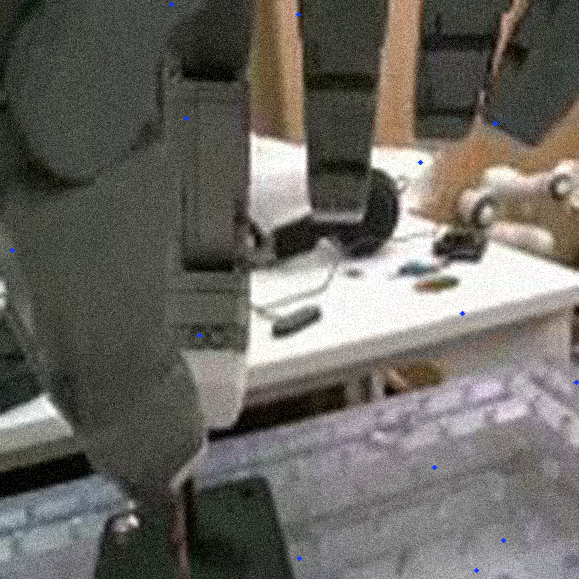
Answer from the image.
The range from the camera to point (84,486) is 28.7 centimeters.
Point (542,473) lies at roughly 23.7 centimeters from the camera.
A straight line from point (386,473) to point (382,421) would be 4.2 centimeters long.
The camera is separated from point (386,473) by 25.7 centimeters.
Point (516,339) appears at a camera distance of 64.9 centimeters.
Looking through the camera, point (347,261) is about 88.2 centimeters away.
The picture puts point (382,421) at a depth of 29.7 centimeters.
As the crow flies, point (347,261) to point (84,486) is 63.2 centimeters.
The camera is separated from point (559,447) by 25.1 centimeters.
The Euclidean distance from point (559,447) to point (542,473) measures 2.0 centimeters.
